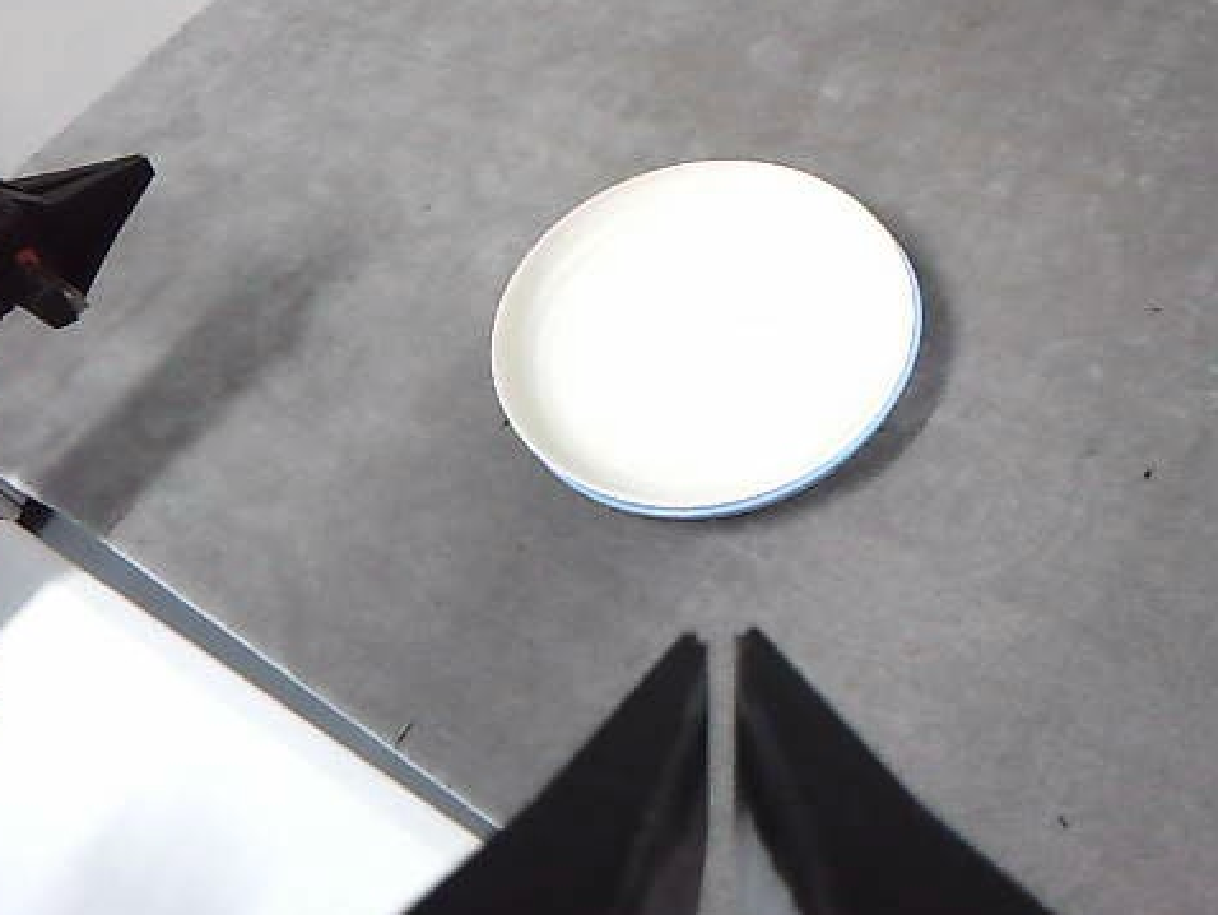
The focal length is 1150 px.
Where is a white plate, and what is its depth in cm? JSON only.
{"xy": [709, 332], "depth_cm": 55.9}
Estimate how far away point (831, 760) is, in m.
0.09
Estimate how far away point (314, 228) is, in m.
0.69
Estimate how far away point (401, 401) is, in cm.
59.9
